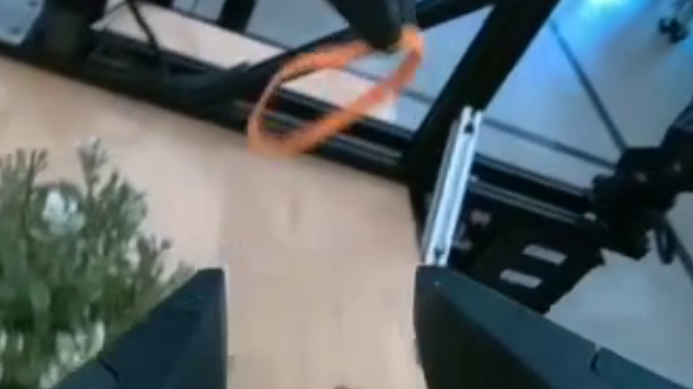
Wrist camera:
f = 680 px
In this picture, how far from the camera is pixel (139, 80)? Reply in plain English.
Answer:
In this image, the depth of pixel (139, 80) is roughly 2.0 ft.
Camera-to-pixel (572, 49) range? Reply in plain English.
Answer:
The depth at pixel (572, 49) is 12.2 ft.
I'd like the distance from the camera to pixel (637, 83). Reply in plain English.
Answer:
The depth of pixel (637, 83) is 12.2 ft.
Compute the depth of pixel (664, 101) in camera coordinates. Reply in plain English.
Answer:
Relative to the camera, pixel (664, 101) sits at a depth of 12.0 ft.
